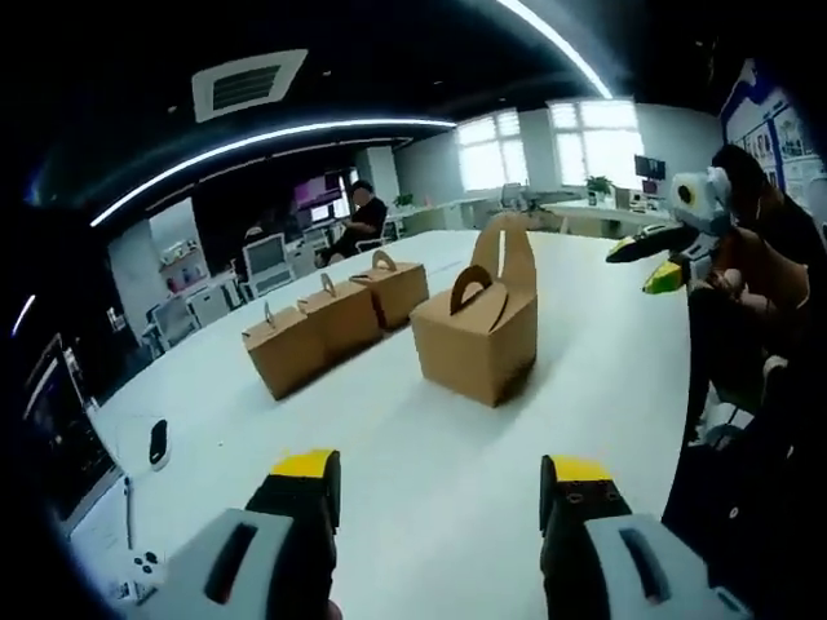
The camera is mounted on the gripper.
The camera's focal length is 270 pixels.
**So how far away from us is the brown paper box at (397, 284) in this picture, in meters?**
Depth: 0.421 meters.

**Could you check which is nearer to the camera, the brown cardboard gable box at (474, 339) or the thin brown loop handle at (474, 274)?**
It's the brown cardboard gable box.

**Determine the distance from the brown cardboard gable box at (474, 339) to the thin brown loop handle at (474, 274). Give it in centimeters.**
Close to 7.5 centimeters.

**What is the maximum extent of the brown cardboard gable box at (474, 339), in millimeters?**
It's 161 millimeters long.

